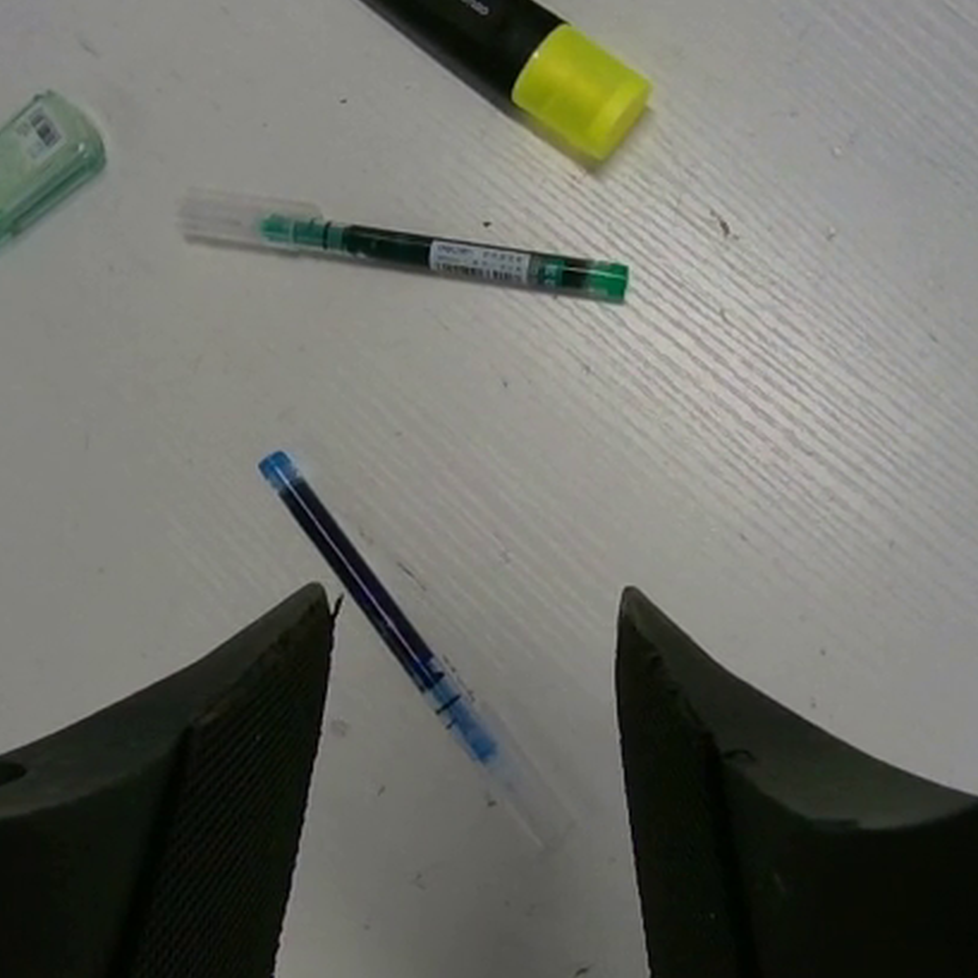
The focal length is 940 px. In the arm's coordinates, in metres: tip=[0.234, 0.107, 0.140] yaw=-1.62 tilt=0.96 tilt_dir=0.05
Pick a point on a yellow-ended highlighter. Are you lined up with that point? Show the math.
Yellow-ended highlighter: pixel (512, 46)
Spot straight below the gripper: (548, 589)
Error right in the image ≈ -0.009 m
Error up in the image ≈ 0.157 m
Image right, in the arm's axes = (cos(yaw), sin(yaw)) = (cos(-1.62), sin(-1.62)) = (-0.049, -0.999)
Image up, in the arm's axes = (-sin(yaw), cos(yaw)) = (0.999, -0.049)
Move = error right · image right + error up · image up = -0.009 · (-0.049, -0.999) + 0.157 · (0.999, -0.049) = (0.157, 0.001) m
Target = tip + move = (0.234, 0.107) + (0.157, 0.001) = (0.391, 0.108) m
Distance to move = √(0.157² + 0.001²) = 0.157 m
Lined up (within 0.02 m)? 0.157 ≥ 0.02, so no
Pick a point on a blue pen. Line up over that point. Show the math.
Blue pen: pixel (479, 735)
Spot straight below the gripper: (548, 589)
Error right in the image ≈ -0.021 m
Error up in the image ≈ -0.043 m
Image right, in the arm's axes = (cos(yaw), sin(yaw)) = (cos(-1.62), sin(-1.62)) = (-0.049, -0.999)
Image up, in the arm's axes = (-sin(yaw), cos(yaw)) = (0.999, -0.049)
Move = error right · image right + error up · image up = -0.021 · (-0.049, -0.999) + (-0.043) · (0.999, -0.049) = (-0.042, 0.023) m
Target = tip + move = (0.234, 0.107) + (-0.042, 0.023) = (0.192, 0.130) m
Distance to move = √((-0.042)² + 0.023²) = 0.048 m
Lined up already (within 0.02 m)? 0.048 ≥ 0.02, so no
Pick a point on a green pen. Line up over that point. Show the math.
Green pen: pixel (214, 216)
Spot straight below the gripper: (548, 589)
Error right in the image ≈ -0.107 m
Error up in the image ≈ 0.117 m
Image right, in the arm's axes = (cos(yaw), sin(yaw)) = (cos(-1.62), sin(-1.62)) = (-0.049, -0.999)
Image up, in the arm's axes = (-sin(yaw), cos(yaw)) = (0.999, -0.049)
Move = error right · image right + error up · image up = -0.107 · (-0.049, -0.999) + 0.117 · (0.999, -0.049) = (0.122, 0.101) m
Target = tip + move = (0.234, 0.107) + (0.122, 0.101) = (0.356, 0.208) m
Distance to move = √(0.122² + 0.101²) = 0.158 m
Lined up already (within 0.02 m)? 0.158 ≥ 0.02, so no
